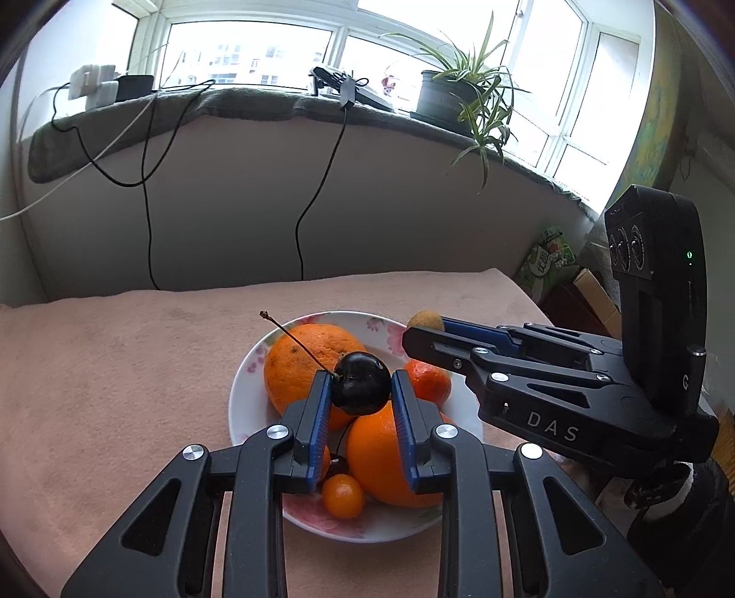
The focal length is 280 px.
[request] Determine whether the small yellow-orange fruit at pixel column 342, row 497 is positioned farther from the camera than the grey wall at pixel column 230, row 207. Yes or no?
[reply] no
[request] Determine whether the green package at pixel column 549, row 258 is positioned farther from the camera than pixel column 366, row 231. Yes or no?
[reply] yes
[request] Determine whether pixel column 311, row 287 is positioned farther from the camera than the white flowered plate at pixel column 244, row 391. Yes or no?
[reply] yes
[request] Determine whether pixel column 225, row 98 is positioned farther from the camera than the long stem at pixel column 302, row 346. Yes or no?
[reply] yes
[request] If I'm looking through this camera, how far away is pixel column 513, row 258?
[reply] ~72.7 cm
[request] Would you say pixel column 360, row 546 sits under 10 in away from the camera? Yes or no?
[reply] yes
